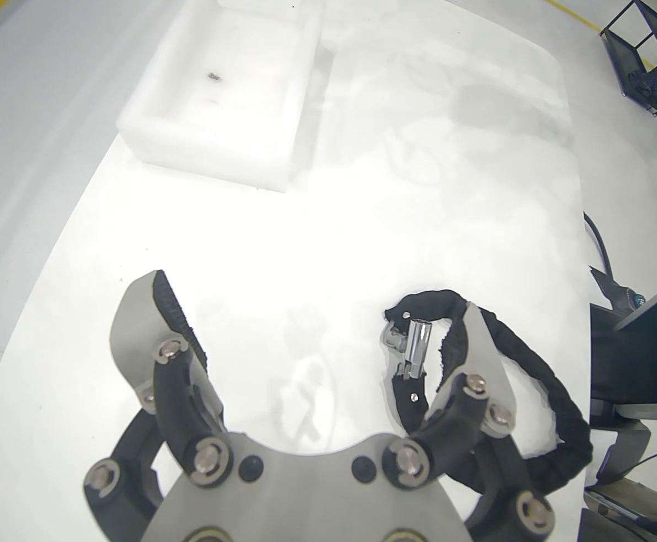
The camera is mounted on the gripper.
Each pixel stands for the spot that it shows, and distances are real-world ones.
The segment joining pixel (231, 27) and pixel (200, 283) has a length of 32.7 centimeters.
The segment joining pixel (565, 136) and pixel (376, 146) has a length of 33.6 centimeters.
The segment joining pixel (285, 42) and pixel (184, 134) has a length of 20.6 centimeters.
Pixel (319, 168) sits 30.6 centimeters from the camera.
